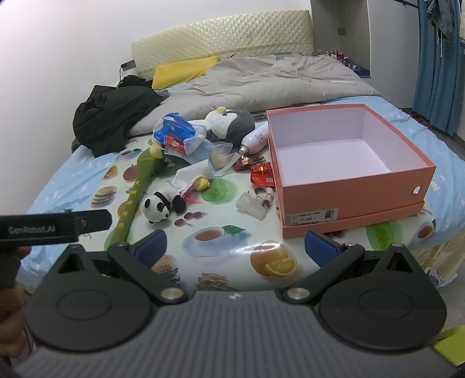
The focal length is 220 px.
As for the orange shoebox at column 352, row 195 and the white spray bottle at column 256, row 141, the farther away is the white spray bottle.
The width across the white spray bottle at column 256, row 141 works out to 6.0 cm.
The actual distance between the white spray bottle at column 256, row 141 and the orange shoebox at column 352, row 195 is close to 35.1 cm.
